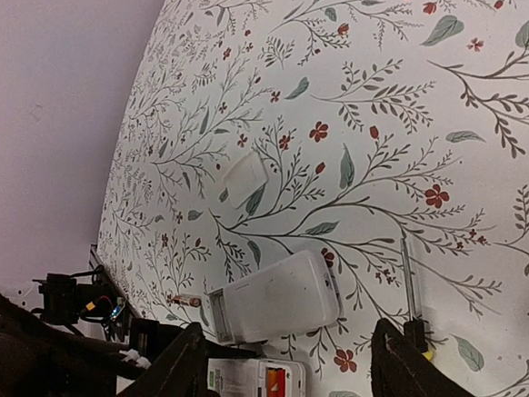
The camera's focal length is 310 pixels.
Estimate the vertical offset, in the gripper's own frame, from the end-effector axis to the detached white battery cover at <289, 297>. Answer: 7 centimeters down.
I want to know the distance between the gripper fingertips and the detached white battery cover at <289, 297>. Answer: 11 centimeters.
